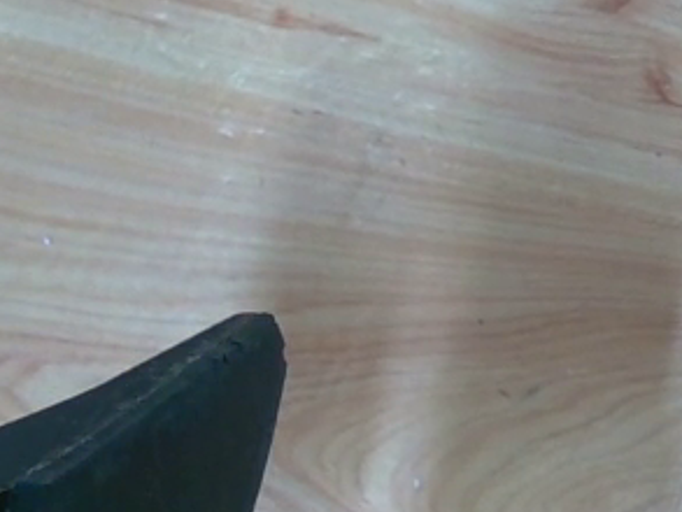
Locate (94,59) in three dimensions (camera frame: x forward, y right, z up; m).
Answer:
(0.210, -0.046, 0.038)

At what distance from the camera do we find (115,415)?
0.110m

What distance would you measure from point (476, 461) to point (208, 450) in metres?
0.088

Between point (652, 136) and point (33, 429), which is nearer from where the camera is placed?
point (33, 429)

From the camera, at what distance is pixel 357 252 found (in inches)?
8.05

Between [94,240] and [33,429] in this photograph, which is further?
[94,240]

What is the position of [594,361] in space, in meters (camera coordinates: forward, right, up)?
(0.199, 0.051, -0.022)

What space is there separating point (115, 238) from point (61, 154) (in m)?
0.019

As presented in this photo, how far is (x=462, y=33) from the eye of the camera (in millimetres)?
200

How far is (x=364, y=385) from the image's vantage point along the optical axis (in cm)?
20.5

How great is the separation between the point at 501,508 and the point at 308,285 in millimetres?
59

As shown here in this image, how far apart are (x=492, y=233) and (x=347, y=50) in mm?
46

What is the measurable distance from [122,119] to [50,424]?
11.0cm

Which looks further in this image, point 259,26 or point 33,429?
point 259,26

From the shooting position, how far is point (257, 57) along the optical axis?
0.206 metres

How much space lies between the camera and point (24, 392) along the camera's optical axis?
0.213 m

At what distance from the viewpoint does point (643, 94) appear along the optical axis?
196 mm

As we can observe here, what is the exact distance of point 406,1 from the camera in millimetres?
202

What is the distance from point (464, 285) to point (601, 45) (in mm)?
56

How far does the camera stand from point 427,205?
203 mm

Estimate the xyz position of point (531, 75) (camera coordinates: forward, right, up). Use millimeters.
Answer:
(199, 39, 36)
